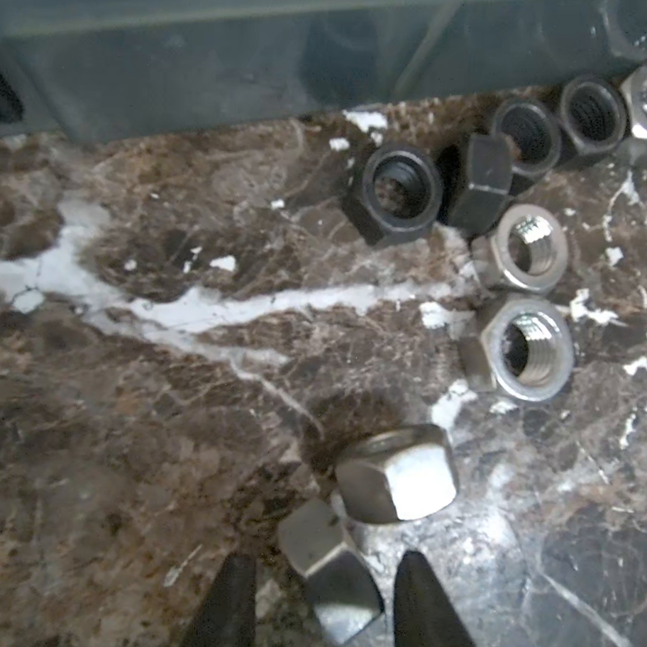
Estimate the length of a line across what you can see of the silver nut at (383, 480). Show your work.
Real span ≈ 2.4 cm
Opposite edges: (339, 492), (451, 462)
Apparent span = sqrt((451 - 339)^2 + (492 - 462)^2) = 116 px
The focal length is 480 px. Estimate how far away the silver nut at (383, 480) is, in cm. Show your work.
Depth = focal length * real span / apparent span = 480 * 2.4 / 116 = 9.9 cm
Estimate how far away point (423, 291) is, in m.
0.124
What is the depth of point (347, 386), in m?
0.116
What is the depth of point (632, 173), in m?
0.145
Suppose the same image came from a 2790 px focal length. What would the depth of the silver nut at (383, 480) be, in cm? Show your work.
Depth = focal length * real span / apparent span = 2790 * 2.4 / 116 = 57.7 cm
